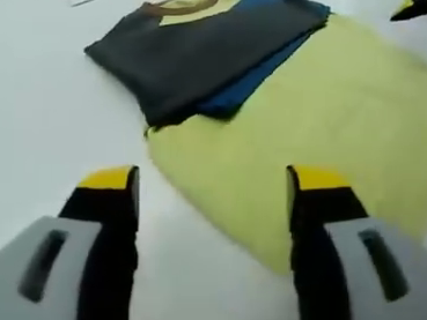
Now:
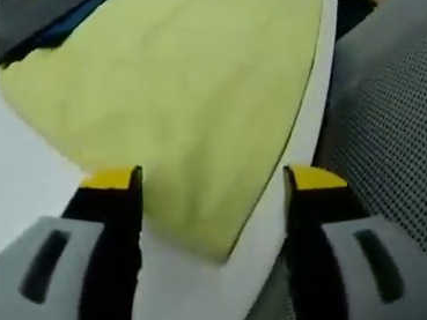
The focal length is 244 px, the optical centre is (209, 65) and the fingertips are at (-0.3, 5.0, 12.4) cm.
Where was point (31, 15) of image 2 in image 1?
[184, 68]
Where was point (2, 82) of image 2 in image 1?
[155, 148]
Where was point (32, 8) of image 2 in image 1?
[182, 57]
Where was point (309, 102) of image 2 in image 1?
out of view
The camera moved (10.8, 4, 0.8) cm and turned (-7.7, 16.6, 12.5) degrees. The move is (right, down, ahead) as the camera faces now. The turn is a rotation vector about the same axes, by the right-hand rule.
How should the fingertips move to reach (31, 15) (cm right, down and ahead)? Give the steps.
Same point in image 1: (184, 68)
Lens distortion: too large to triangulate
Depth ~ 22.3 cm
Right of the camera ~ -20.6 cm
Down from the camera ~ -5.8 cm
From the fingertips = (right, down, depth) - fingertips = (-20.6, -5.8, 22.3) - (-0.3, 5.0, 12.4) = (-20.3, -10.8, 9.9) cm
Would the fingertips close on that exact spot? no
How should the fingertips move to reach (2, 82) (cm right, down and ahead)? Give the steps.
Same point in image 1: (155, 148)
Lens distortion: too large to triangulate
Depth ~ 16.5 cm
Right of the camera ~ -19.2 cm
Down from the camera ~ 1.6 cm
From the fingertips = (right, down, depth) - fingertips = (-19.2, 1.6, 16.5) - (-0.3, 5.0, 12.4) = (-18.9, -3.4, 4.1) cm
Would the fingertips close on that exact spot? no
